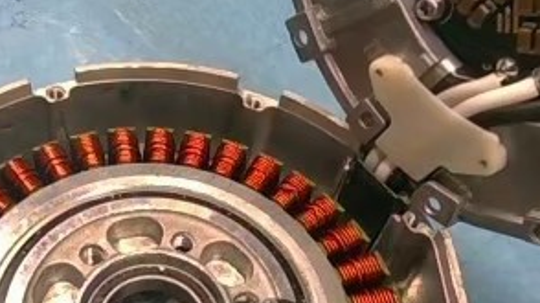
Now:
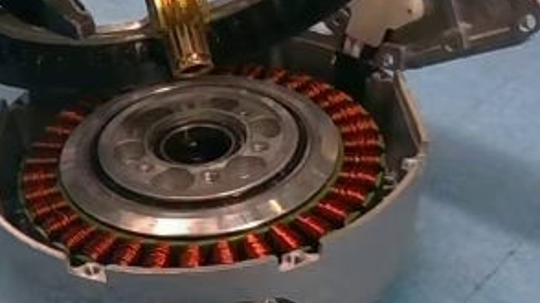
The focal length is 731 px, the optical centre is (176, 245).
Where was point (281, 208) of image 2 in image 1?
out of view
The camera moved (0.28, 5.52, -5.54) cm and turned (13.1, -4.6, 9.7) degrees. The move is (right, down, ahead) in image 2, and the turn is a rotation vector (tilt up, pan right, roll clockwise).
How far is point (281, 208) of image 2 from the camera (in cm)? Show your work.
Same point in image 1: out of view, so can't triangulate
Estimated depth ≈ 13.7 cm
